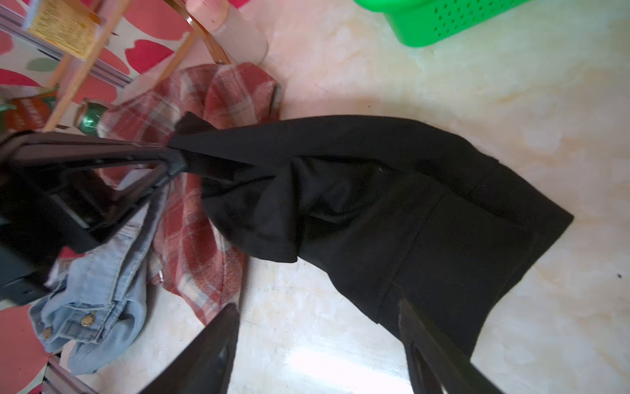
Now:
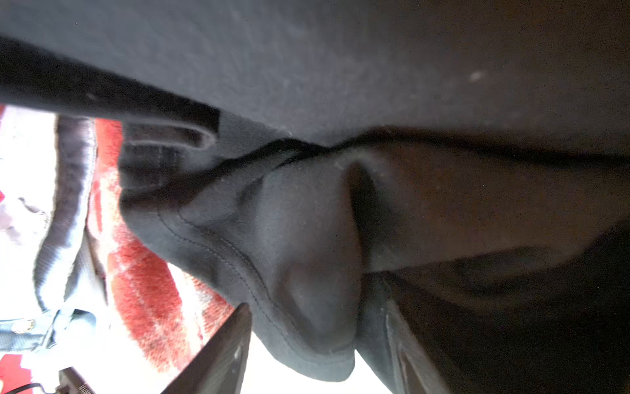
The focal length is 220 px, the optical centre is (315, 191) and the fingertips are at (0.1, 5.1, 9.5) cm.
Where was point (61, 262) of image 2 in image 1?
[134, 262]
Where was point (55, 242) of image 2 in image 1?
[135, 249]
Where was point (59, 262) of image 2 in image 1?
[134, 262]
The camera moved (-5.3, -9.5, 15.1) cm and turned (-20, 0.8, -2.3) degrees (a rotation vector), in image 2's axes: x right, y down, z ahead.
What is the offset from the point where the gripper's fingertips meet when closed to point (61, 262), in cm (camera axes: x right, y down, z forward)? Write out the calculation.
In image 1: (134, 262)
Lens distortion: small
With the camera's turn undone = (134, 262) rotated by (20, -0.8, 2.3) degrees = (136, 176)
Parallax in y = 176 − 262 = -86 px
Pixels from centre = 176 − 191 = -15 px
Depth = (focal length × move down − pixels from centre × move ahead) ÷ parallax = (220 × (-9.5) − (-15) × 15.1) ÷ (-86) = (-2090 − (-226.5)) ÷ (-86) = -1863.5 ÷ (-86) = 21.7 cm
Right of the camera ≈ -25.0 cm
Down from the camera ≈ 6.5 cm
Offset = (right, down, depth) − fingertips = (-25.0, 6.5, 21.7) − (0.1, 5.1, 9.5) = (-25.1, 1.4, 12.2) cm
Between the fingers? no
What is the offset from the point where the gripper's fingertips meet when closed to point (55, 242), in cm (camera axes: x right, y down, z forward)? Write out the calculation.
In image 1: (135, 249)
Lens distortion: small
With the camera's turn undone = (135, 249) rotated by (20, -0.8, 2.3) degrees = (134, 164)
Parallax in x = 134 − 55 = 79 px
Pixels from centre = 134 − 315 = -181 px
Depth = (focal length × move right − pixels from centre × move ahead) ÷ parallax = (220 × (-5.3) − (-181) × 15.1) ÷ 79 = (-1166 − (-2733.1)) ÷ 79 = 1567.1 ÷ 79 = 19.8 cm
Right of the camera ≈ -23.4 cm
Down from the camera ≈ 4.2 cm
Offset = (right, down, depth) − fingertips = (-23.4, 4.2, 19.8) − (0.1, 5.1, 9.5) = (-23.5, -0.9, 10.3) cm
Between the fingers? no
